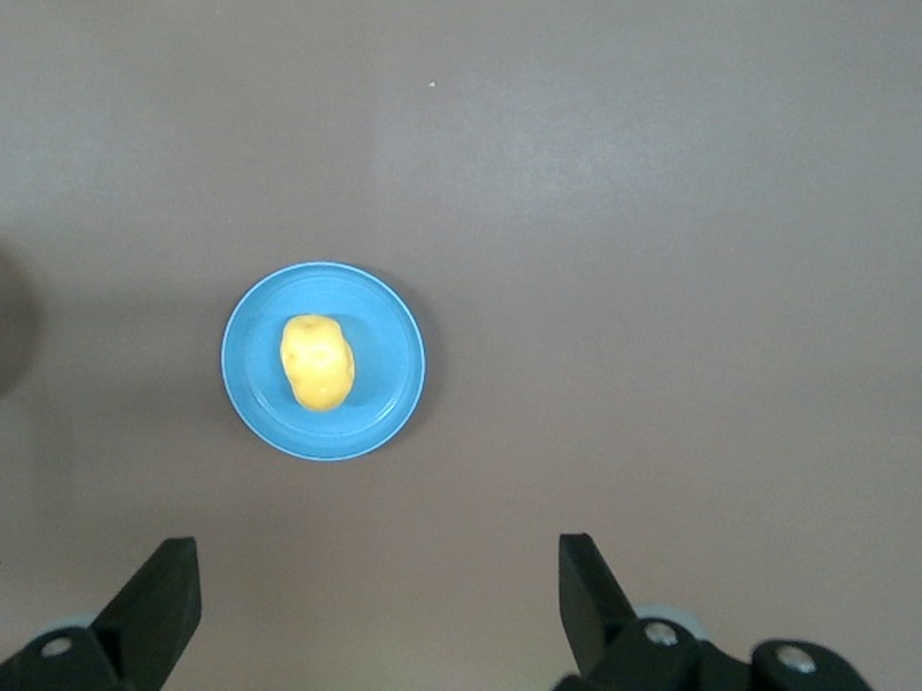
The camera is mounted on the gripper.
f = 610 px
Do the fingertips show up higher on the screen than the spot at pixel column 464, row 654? Yes.
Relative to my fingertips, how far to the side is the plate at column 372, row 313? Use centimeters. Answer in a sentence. The horizontal offset in the image from the tool tip to the plate at column 372, row 313 is 3.2 cm left.
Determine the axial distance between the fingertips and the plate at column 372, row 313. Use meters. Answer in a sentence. Looking down the gripper's axis, the fingertips are behind the plate at column 372, row 313 by 0.443 m.
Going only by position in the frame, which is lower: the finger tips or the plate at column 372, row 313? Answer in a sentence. In the frame, the finger tips appear lower than the plate at column 372, row 313.
